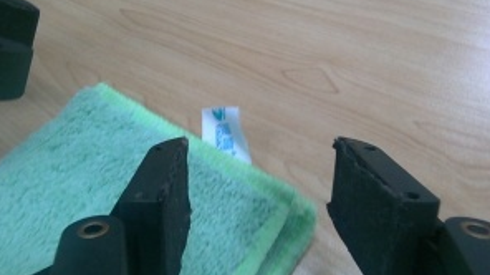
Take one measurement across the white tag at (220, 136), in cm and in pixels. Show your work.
True size ≈ 1.5 cm
Endpoints: (206, 140), (242, 132)
Size in the image = √((242 - 206)² + (140 - 132)²) = 37 px
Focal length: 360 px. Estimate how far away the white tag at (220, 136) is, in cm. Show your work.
Depth = focal length · true size / size in the image = 360 · 1.5 / 37 = 14.6 cm
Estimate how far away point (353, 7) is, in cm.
21.6
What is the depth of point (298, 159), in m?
0.157
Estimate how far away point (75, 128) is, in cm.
16.4
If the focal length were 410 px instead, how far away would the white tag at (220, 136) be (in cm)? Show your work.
Depth = focal length · true size / size in the image = 410 · 1.5 / 37 = 16.6 cm
